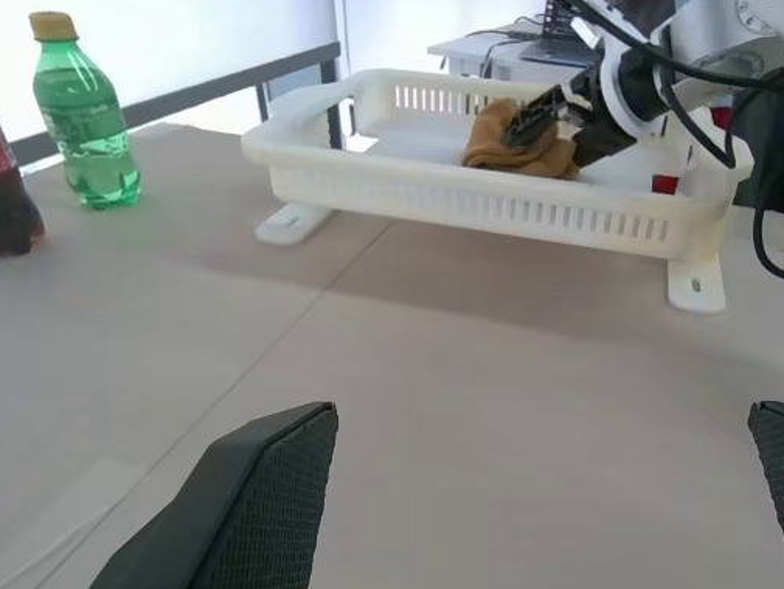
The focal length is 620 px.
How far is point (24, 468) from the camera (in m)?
0.319
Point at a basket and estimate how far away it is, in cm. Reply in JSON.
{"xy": [503, 213], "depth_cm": 42.4}
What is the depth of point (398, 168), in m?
0.419
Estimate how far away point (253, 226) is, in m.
0.544
